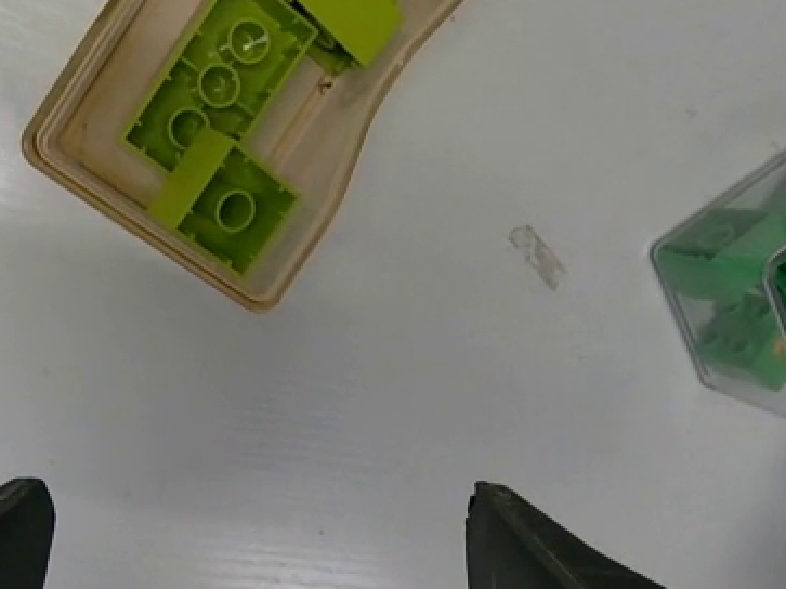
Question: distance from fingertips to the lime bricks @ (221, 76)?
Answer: 0.167 m

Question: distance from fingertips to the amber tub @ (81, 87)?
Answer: 0.178 m

